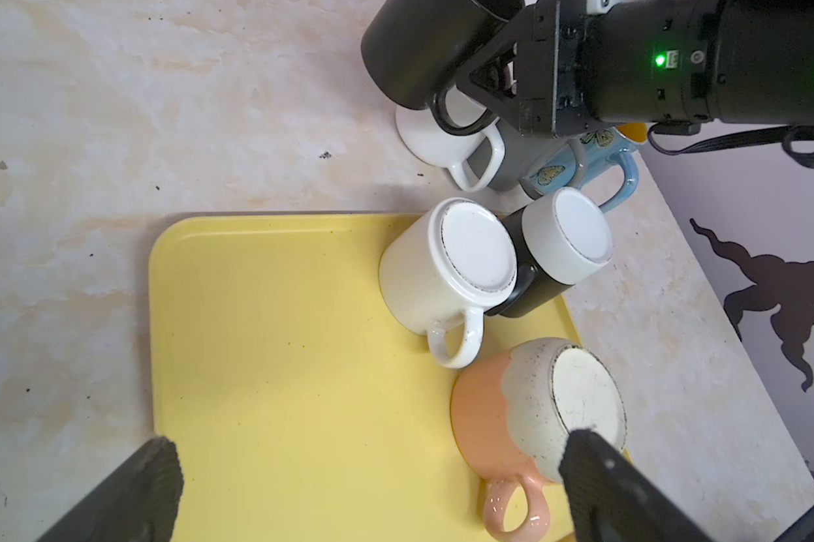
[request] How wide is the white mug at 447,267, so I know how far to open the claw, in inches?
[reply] 4.2
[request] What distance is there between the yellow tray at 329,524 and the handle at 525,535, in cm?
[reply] 12.5
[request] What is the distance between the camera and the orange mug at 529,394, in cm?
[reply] 28.4
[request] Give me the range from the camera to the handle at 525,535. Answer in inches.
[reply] 11.0
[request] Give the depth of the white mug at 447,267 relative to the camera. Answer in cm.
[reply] 30.6
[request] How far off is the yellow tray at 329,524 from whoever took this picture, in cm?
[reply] 27.3
